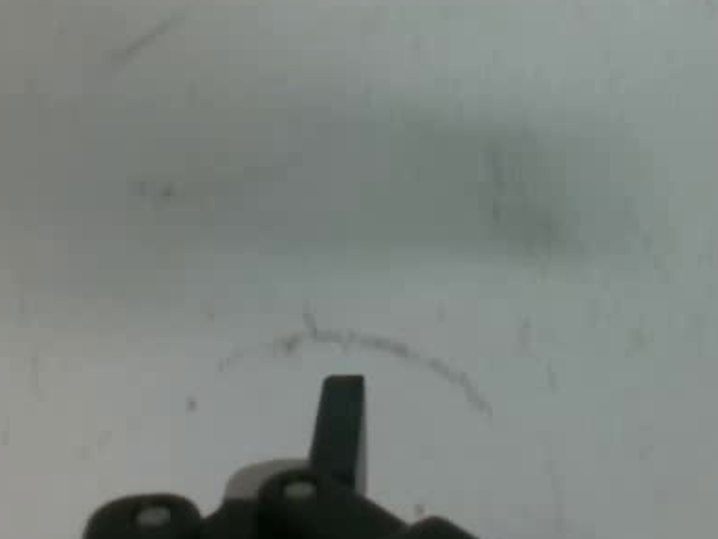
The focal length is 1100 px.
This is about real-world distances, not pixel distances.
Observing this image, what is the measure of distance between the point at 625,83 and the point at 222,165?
0.105 meters

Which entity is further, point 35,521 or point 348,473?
point 35,521

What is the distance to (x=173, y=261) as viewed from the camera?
273 mm

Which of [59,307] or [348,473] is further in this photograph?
[59,307]

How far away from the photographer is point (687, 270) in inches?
11.11

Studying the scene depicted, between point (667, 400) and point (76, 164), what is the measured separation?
0.158m

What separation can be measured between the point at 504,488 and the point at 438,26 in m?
0.117

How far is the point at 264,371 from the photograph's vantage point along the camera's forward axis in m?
0.274

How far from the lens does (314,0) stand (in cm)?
27.5

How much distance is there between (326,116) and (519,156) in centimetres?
5.0

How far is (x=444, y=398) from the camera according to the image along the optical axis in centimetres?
27.7

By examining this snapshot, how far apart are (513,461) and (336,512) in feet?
0.529

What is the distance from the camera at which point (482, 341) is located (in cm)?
27.8

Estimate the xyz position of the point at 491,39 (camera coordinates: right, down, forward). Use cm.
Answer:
(3.4, -5.9, 27.8)

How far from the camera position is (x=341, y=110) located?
0.276 m

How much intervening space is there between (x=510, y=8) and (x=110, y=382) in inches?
5.33

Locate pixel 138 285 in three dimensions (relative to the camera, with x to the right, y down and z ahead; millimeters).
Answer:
(-53, 4, 272)

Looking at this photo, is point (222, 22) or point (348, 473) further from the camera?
point (222, 22)

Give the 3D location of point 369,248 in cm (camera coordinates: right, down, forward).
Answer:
(0.2, -0.5, 27.6)

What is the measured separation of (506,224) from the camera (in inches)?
10.97

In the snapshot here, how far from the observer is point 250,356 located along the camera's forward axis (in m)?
0.274
